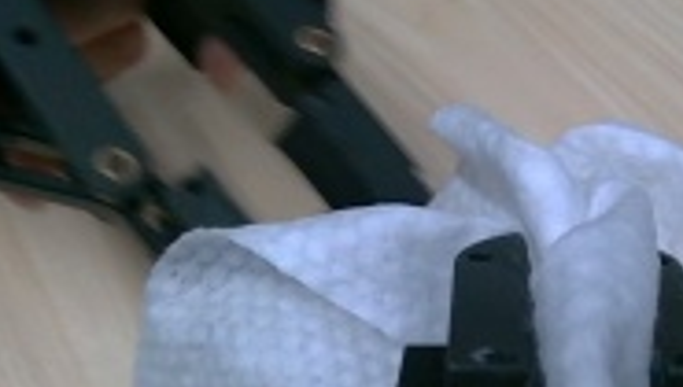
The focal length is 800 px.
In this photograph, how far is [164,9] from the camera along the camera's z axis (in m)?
0.18

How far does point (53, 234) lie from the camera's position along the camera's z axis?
225 mm

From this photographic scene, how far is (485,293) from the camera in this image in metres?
0.08

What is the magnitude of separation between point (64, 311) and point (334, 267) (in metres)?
0.13

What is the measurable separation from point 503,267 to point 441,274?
1.1 cm

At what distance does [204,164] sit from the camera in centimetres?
23.4

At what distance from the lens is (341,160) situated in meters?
0.15

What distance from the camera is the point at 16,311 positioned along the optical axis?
20.9 cm

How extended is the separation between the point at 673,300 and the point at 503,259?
0.02 meters

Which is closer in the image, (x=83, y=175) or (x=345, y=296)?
(x=345, y=296)

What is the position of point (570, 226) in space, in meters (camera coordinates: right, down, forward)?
(0.025, 0.004, 0.084)

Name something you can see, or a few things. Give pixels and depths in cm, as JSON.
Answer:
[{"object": "crumpled white wipe", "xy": [293, 329], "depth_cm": 9.6}]

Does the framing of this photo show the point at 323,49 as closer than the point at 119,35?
Yes

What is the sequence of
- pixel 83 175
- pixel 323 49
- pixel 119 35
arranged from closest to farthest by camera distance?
pixel 83 175 → pixel 323 49 → pixel 119 35

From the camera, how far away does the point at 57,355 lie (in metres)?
0.20

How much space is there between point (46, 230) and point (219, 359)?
14.1 centimetres

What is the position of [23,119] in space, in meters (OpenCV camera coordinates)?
(-0.049, -0.011, 0.137)

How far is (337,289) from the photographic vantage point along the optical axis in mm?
94
